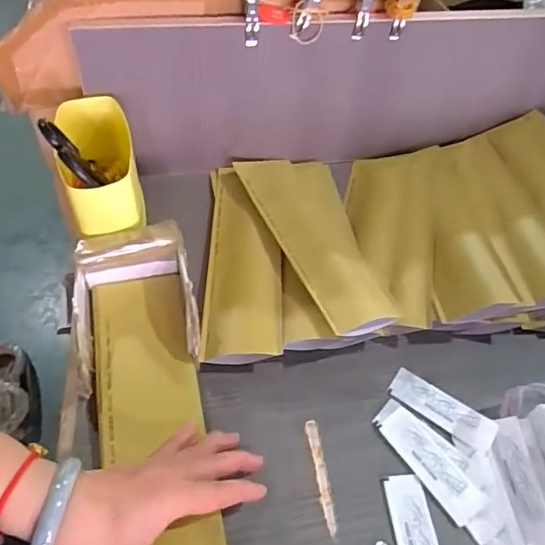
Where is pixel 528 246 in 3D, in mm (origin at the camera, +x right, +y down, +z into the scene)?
(265, -28, 506)

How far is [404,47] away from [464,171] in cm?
17.0

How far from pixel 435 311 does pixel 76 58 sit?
45.7cm

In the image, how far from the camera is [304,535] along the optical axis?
0.401 meters

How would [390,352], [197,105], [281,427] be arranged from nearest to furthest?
[281,427] → [390,352] → [197,105]

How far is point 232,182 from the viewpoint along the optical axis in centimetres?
61.7

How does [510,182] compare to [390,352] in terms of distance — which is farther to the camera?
[510,182]

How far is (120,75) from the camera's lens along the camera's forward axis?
20.70 inches

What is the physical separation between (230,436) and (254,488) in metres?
0.048

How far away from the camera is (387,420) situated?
17.73 inches

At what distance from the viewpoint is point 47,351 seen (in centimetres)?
124.1

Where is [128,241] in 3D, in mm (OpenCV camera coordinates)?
(-139, -32, 480)

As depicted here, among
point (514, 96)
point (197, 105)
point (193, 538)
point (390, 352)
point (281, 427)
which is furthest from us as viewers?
point (514, 96)

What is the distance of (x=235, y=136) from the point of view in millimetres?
597

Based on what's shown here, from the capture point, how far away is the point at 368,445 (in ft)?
1.446

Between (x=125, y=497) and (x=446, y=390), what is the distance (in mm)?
290

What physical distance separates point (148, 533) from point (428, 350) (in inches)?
11.61

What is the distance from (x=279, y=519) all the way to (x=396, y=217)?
1.059 feet

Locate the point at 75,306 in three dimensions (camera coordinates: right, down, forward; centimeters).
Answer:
(-17.0, 2.7, 43.8)

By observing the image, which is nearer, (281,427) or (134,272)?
(281,427)

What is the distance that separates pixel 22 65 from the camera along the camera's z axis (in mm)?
513

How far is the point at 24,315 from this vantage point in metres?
1.253

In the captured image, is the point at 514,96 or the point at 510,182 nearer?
the point at 510,182
